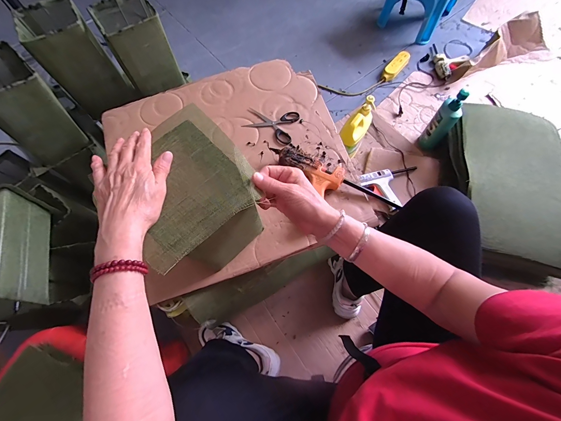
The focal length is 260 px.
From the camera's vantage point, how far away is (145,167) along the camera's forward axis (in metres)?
0.329

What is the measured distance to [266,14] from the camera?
1418 mm

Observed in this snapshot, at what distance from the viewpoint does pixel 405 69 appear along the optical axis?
1.215 meters

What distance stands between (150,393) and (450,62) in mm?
1541

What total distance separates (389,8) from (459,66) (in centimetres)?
45.9

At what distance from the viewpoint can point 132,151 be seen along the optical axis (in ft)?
1.125

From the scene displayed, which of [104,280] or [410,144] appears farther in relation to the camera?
[410,144]

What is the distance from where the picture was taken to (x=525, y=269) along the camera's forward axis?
773 mm

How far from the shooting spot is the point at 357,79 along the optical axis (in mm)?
1197

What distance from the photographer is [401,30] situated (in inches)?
51.88

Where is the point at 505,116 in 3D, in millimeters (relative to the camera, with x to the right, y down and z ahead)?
(810, -340, 926)

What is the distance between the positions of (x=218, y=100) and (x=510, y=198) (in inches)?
35.87

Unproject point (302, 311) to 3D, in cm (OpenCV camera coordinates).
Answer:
(7.0, 32.1, 81.8)

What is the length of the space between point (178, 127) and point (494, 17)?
178.5 cm

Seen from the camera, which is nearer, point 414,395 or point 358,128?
point 414,395

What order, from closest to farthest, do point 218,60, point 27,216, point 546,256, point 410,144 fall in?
point 27,216
point 546,256
point 410,144
point 218,60

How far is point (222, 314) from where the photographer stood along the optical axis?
807mm

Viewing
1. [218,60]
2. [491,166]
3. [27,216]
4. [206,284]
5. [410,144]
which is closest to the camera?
[206,284]

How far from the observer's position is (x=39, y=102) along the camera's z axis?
635 mm

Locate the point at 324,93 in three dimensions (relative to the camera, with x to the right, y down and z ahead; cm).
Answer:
(20.0, -53.6, 118.2)

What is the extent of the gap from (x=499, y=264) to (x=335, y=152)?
24.81 inches

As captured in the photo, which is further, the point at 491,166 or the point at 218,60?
the point at 218,60

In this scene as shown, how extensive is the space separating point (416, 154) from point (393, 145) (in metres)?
0.094
